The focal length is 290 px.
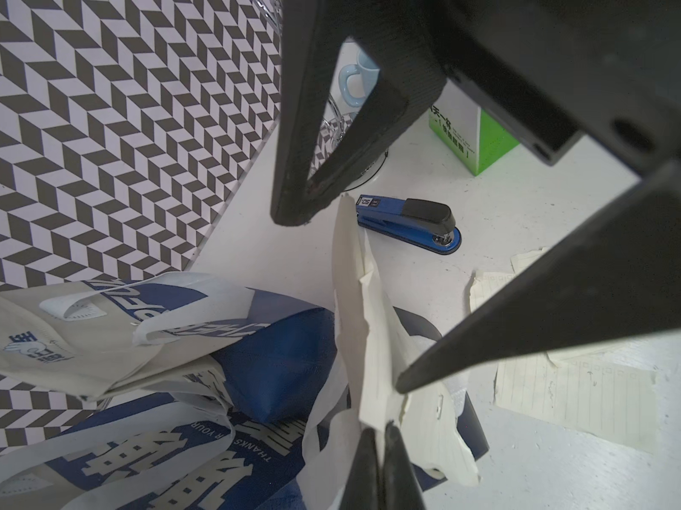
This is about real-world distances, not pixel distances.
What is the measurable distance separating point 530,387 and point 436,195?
25.8 cm

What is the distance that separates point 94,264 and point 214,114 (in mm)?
300

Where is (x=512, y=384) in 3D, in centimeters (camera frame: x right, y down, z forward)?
(18.3, 12.9, 28.0)

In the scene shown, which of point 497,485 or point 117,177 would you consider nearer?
point 497,485

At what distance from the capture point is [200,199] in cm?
56.7

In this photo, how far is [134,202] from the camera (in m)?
0.49

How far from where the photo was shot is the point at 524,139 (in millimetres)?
85

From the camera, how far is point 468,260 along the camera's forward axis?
1.158 feet

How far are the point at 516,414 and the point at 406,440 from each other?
0.778 ft

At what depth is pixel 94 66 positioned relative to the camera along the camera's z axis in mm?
417

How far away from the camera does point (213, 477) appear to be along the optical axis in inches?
8.10

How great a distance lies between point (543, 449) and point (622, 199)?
12.60 inches

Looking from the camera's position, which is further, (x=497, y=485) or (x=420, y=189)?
(x=420, y=189)

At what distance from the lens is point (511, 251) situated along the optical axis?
33.7 centimetres

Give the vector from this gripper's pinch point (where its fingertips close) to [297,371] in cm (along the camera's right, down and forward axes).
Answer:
(-5.0, 5.1, 18.6)

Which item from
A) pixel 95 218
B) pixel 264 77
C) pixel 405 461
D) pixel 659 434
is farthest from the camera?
pixel 264 77

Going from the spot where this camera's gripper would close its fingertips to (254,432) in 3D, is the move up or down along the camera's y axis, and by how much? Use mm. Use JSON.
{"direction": "down", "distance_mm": 94}

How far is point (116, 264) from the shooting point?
1.596ft

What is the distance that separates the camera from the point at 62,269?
437 millimetres

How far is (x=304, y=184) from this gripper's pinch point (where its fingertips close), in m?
0.09

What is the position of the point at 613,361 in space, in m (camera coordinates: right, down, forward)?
(0.272, 0.099, 0.253)

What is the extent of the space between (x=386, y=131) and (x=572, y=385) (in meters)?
0.31

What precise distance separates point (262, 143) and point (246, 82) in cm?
10.3

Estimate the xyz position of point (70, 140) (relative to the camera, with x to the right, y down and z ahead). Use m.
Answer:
(-0.344, -0.136, 0.416)

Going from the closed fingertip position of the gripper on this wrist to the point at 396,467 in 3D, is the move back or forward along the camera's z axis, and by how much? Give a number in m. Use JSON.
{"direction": "back", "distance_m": 0.023}

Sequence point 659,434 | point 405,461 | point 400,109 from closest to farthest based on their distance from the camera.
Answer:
point 405,461
point 400,109
point 659,434

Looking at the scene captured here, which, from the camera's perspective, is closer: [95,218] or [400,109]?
[400,109]
